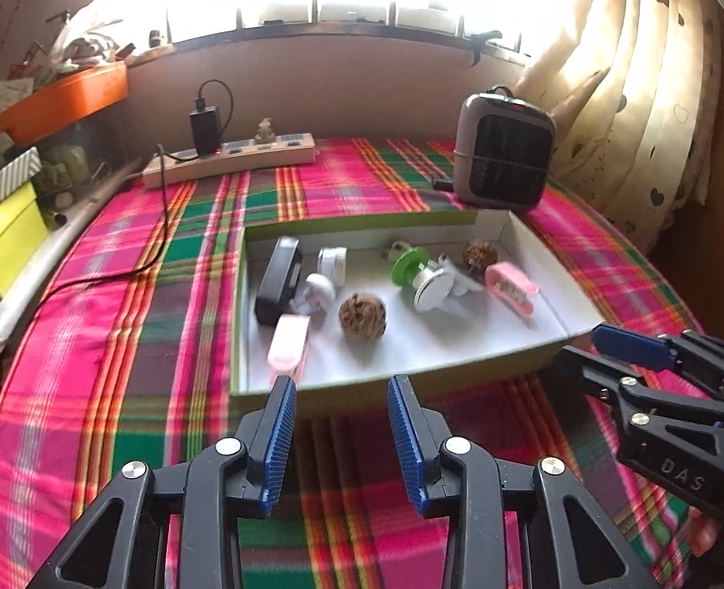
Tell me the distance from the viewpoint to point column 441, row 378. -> I'd estimate 0.159 m.
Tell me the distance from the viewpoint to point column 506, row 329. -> I'd estimate 0.219 m.
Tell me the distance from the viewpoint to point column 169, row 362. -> I'd estimate 0.181 m.
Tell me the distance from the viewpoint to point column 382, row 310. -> I'd estimate 0.197 m.
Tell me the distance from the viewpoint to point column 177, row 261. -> I'd estimate 0.253 m.
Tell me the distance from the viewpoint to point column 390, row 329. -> I'd estimate 0.213 m.
